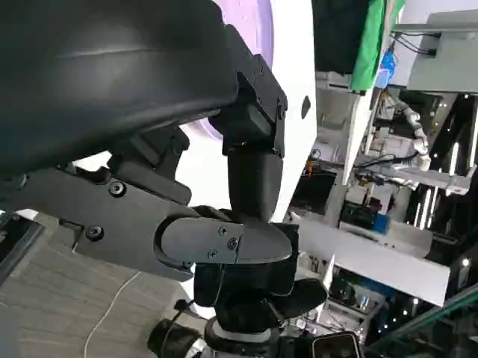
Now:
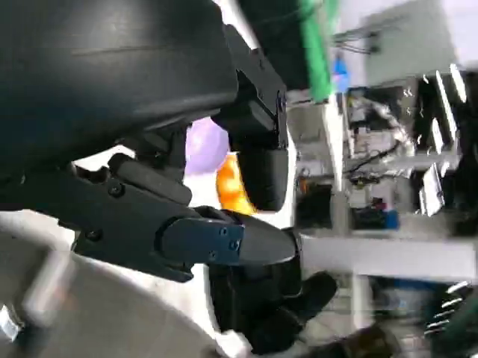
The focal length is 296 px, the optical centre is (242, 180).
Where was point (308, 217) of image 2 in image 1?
[304, 197]
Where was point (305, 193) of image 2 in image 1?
[309, 175]
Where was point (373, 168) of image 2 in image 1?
[383, 171]
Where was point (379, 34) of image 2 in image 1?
[441, 37]
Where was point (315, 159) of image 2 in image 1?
[329, 144]
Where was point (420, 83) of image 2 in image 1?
[458, 98]
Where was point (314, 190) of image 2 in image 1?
[318, 174]
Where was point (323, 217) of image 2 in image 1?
[319, 202]
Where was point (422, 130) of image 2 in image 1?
[441, 148]
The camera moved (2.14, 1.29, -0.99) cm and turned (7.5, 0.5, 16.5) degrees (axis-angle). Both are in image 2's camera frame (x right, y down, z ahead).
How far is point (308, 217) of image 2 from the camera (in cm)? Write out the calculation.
In image 1: (304, 197)
Lens distortion: small
Without the rotation = (304, 197) rotated by (-7.5, -0.5, -16.5) degrees = (310, 217)
Shift in x = 310 - 308 = 2 px, too small to triangulate
Estimated depth ≈ 265.0 cm
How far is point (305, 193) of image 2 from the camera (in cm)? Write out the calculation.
In image 1: (309, 175)
Lens distortion: small
Without the rotation = (309, 175) rotated by (-7.5, -0.5, -16.5) degrees = (308, 195)
Shift in x = 308 - 305 = 3 px, too small to triangulate
Estimated depth ≈ 273.0 cm
